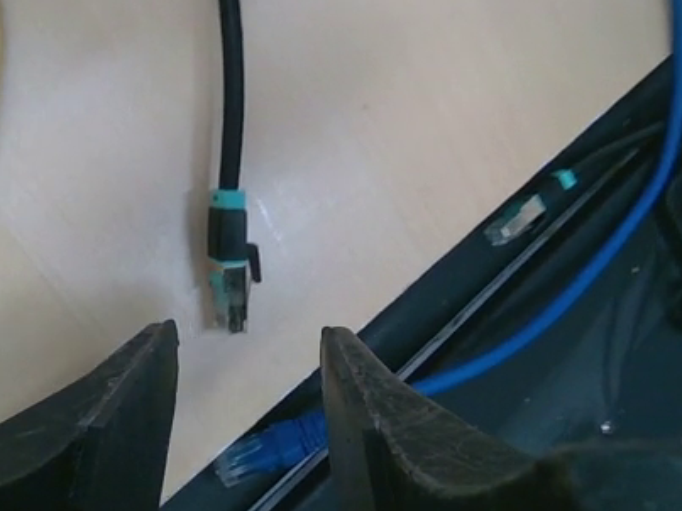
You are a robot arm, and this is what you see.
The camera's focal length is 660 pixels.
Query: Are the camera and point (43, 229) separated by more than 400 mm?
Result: No
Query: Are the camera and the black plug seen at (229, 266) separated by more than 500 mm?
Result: No
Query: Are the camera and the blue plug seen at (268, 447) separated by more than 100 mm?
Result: Yes
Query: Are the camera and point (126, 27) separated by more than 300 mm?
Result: No
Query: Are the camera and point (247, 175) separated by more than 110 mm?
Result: Yes
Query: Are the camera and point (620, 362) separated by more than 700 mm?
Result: No
